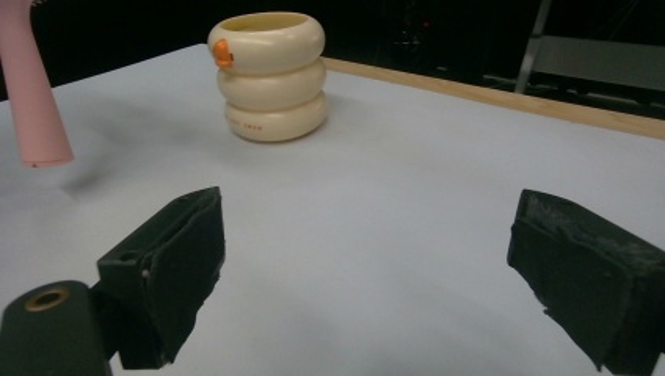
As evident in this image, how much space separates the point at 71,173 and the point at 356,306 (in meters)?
0.281

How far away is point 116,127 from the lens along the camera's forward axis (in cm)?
36.6

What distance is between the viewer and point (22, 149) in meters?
0.237

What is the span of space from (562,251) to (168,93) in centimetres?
46.9

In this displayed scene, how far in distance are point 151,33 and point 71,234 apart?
0.783 meters

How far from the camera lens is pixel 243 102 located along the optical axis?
29.6cm

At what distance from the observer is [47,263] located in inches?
8.51

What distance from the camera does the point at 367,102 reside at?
0.388 meters

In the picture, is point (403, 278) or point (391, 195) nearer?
point (403, 278)

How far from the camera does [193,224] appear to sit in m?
0.075

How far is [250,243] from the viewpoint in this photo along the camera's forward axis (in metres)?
0.222

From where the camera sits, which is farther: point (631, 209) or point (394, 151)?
point (394, 151)

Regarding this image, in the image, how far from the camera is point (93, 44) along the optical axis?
773mm

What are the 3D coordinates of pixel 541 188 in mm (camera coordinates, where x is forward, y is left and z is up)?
(251, -156, -1)

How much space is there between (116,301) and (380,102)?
14.09 inches

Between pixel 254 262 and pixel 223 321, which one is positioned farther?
pixel 254 262

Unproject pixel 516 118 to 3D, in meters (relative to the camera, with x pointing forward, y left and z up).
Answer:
(0.341, -0.186, 0.070)
